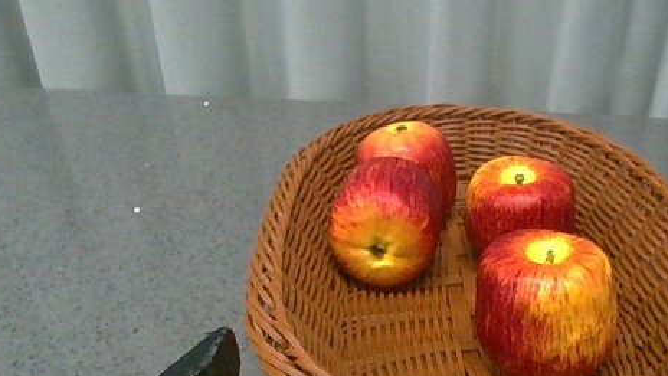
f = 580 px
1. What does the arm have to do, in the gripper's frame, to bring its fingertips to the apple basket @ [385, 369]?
You'd move 1.0 inches to the left, 5.5 inches down and 5.2 inches forward.
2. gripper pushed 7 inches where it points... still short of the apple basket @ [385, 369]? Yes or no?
No.
